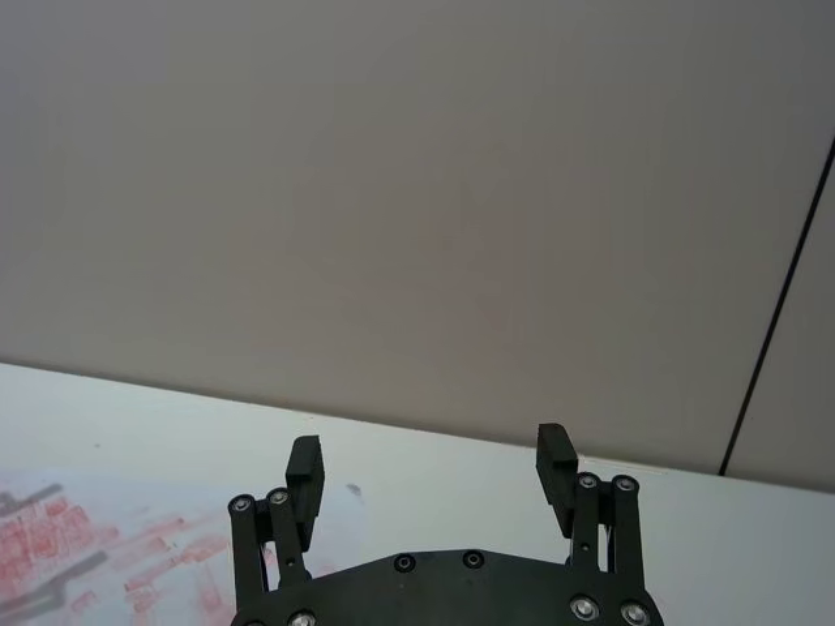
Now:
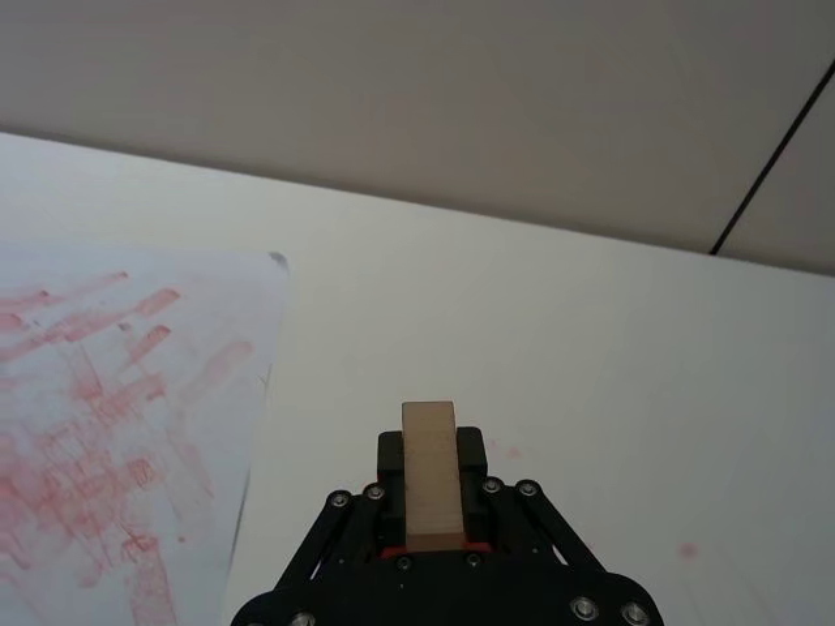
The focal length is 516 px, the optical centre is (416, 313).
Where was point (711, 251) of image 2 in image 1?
[719, 472]
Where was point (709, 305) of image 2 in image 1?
[720, 525]
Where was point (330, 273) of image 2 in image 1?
[396, 500]
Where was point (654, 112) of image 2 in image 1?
[641, 368]
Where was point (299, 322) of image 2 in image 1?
[371, 544]
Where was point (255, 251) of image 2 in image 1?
[337, 482]
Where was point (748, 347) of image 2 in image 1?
[761, 566]
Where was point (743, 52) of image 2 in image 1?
[695, 328]
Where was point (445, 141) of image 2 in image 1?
[483, 390]
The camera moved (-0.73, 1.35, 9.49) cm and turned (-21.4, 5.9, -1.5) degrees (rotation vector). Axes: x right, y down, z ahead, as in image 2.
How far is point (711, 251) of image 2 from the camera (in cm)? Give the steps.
Same point in image 1: (719, 472)
Lens distortion: small
With the camera's turn undone = (719, 472) rotated by (21.4, -5.9, 1.5) degrees = (639, 278)
Parallax in x = 639 − 711 = -72 px
Pixels from centre = 639 − 416 = 223 px
Depth = (focal length × move right − pixels from centre × move ahead) ÷ parallax = (516 × (-0.73) − 223 × 9.49) ÷ (-72) = (-376.68 − 2116.27) ÷ (-72) = -2492.95 ÷ (-72) = 34.6 cm
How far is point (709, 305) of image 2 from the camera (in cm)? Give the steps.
Same point in image 1: (720, 525)
Lens distortion: small
With the camera's turn undone = (720, 525) rotated by (21.4, -5.9, 1.5) degrees = (630, 322)
Parallax in x = 630 − 709 = -79 px
Pixels from centre = 630 − 416 = 214 px
Depth = (focal length × move right − pixels from centre × move ahead) ÷ parallax = (516 × (-0.73) − 214 × 9.49) ÷ (-79) = (-376.68 − 2030.86) ÷ (-79) = -2407.54 ÷ (-79) = 30.5 cm
